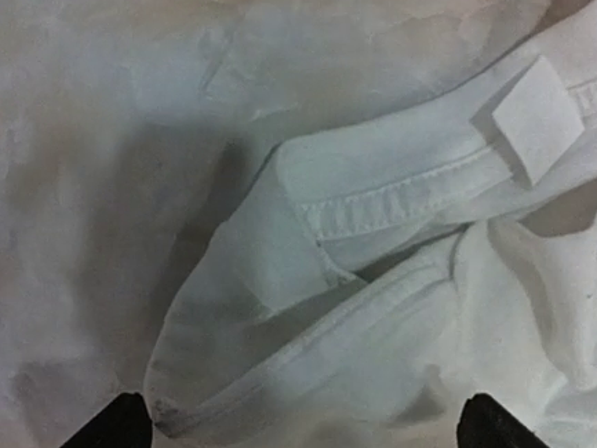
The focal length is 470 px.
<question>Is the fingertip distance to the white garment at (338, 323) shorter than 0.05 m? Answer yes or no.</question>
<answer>yes</answer>
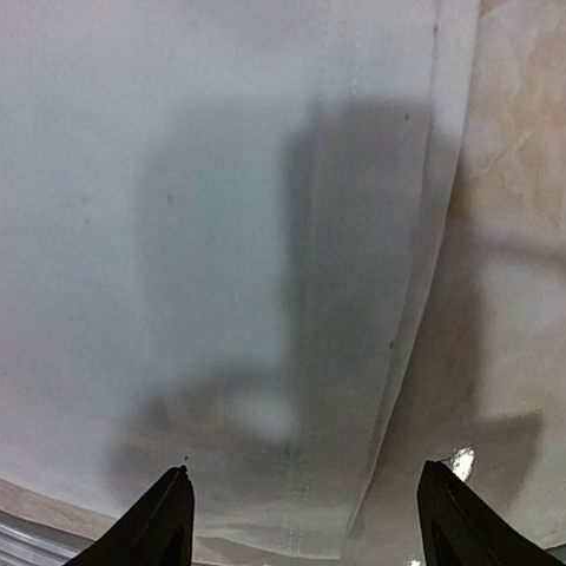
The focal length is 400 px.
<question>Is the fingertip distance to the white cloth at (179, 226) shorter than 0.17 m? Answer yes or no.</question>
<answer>yes</answer>
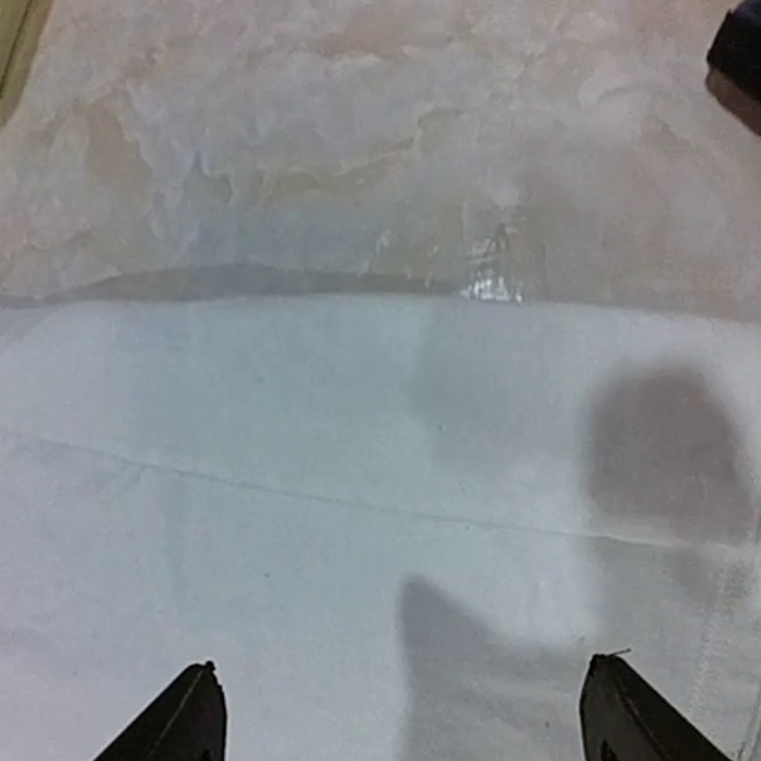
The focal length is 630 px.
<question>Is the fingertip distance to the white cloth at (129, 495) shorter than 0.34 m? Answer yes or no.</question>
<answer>yes</answer>
